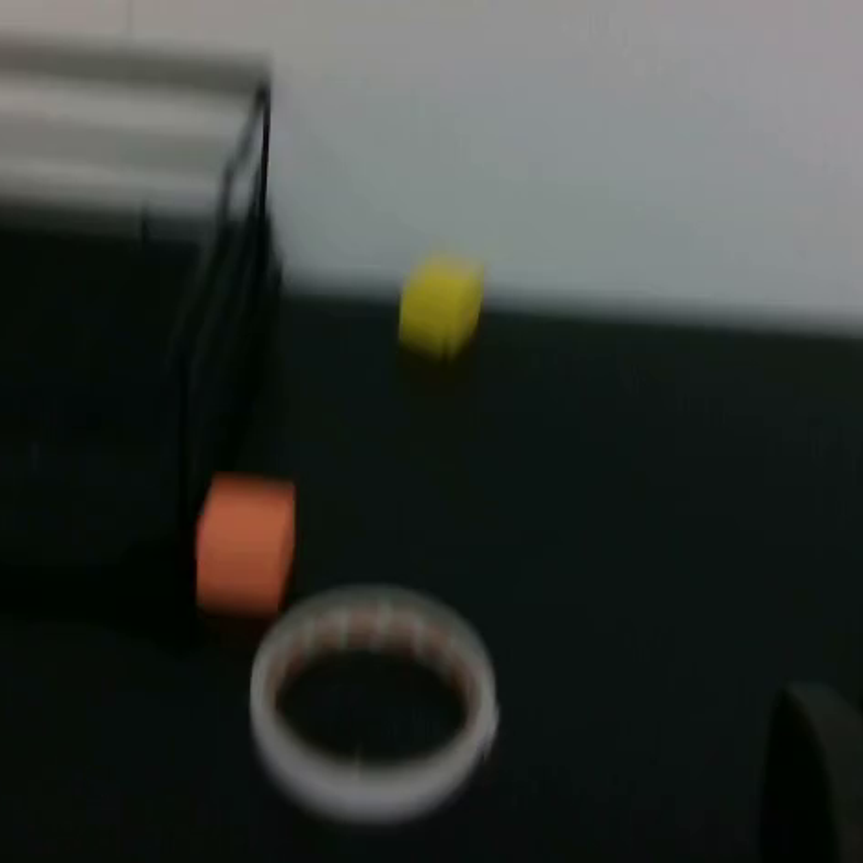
**Before I do anything, I need to know how wide the tape roll located at (356, 617) is.**
Approx. 9.6 cm.

**For this image, determine the depth of the tape roll located at (356, 617).**
Approx. 47.6 cm.

